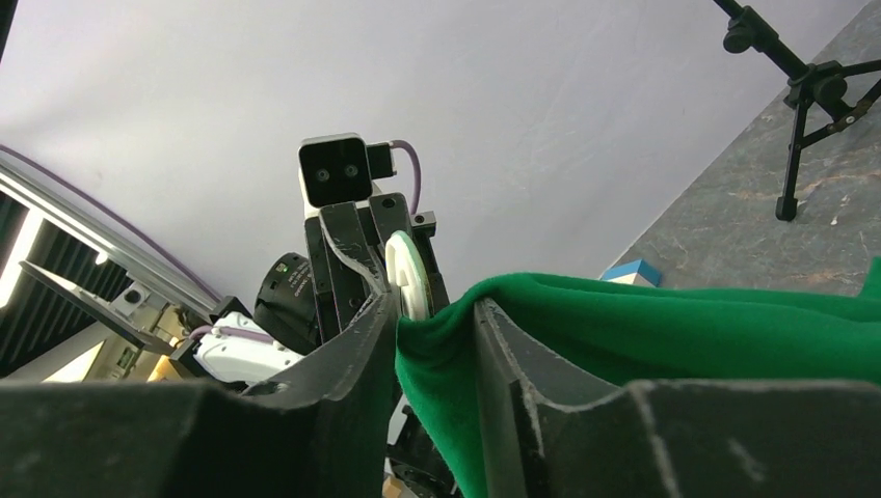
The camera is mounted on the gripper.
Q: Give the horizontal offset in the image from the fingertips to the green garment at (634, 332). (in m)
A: 0.061 m right
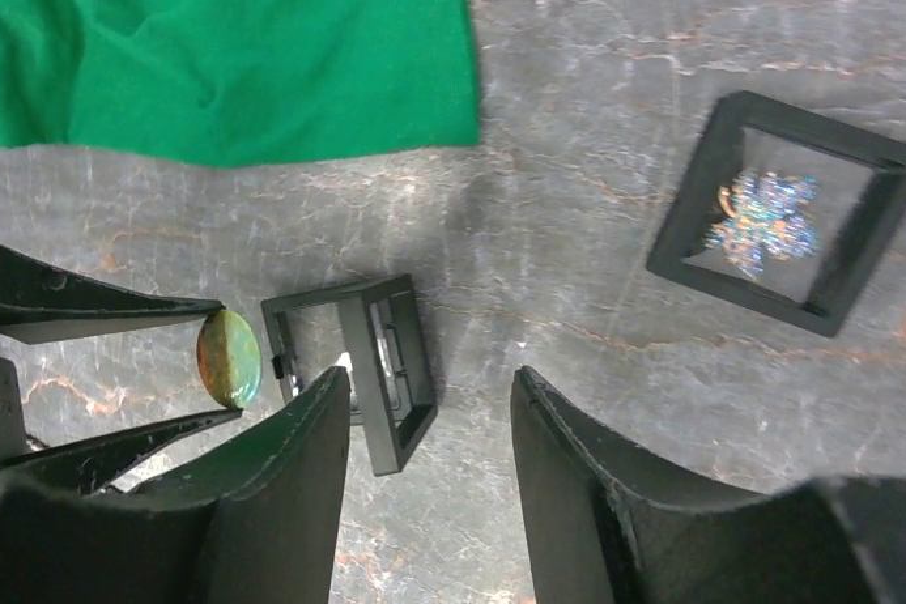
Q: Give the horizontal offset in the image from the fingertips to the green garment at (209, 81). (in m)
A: 0.107 m left
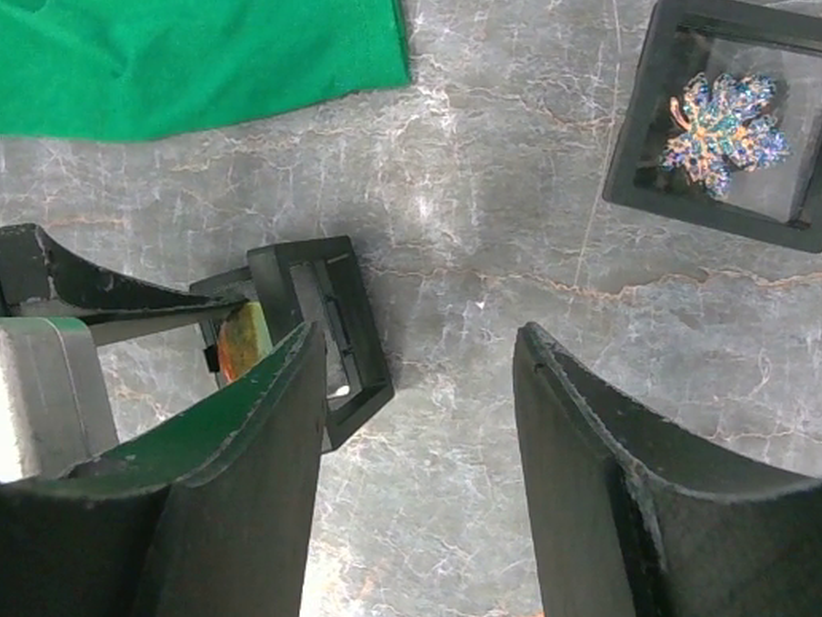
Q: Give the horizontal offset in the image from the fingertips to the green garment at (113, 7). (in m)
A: 0.138 m left
